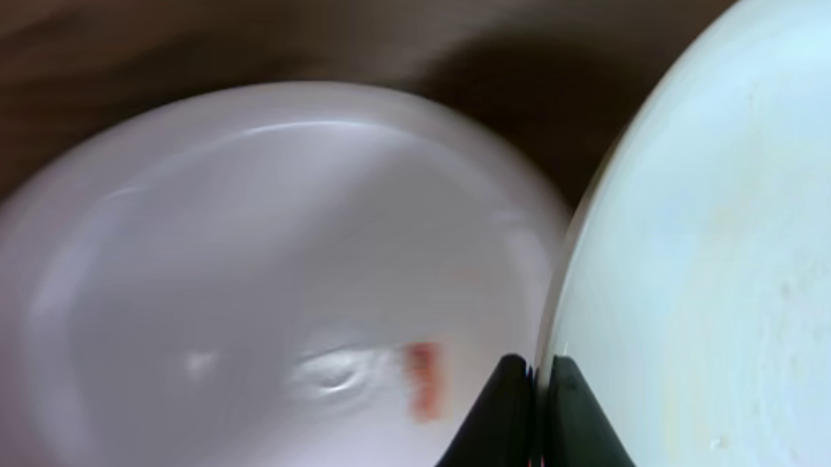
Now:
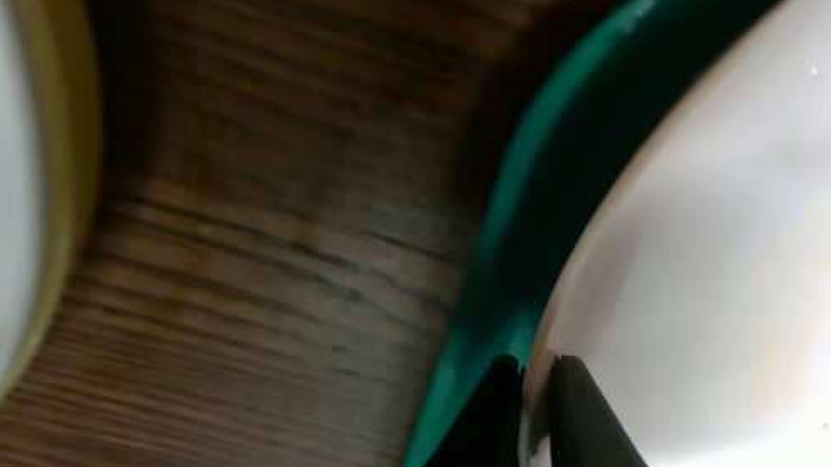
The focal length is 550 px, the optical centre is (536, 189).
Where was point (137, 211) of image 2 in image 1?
out of view
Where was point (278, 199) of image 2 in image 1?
out of view
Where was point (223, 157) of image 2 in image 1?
out of view
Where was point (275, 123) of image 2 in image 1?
out of view
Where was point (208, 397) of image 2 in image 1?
out of view
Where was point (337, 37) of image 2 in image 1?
out of view
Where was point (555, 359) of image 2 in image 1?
on the gripper
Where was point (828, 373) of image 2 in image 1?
[275, 385]
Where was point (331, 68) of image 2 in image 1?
out of view
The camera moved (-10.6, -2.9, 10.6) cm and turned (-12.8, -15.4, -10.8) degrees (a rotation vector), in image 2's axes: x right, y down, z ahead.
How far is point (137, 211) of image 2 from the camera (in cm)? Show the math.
Same point in image 1: out of view, so can't triangulate
Estimated depth ≈ 10.4 cm
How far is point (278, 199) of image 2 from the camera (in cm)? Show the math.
Same point in image 1: out of view, so can't triangulate
Estimated depth ≈ 10.4 cm
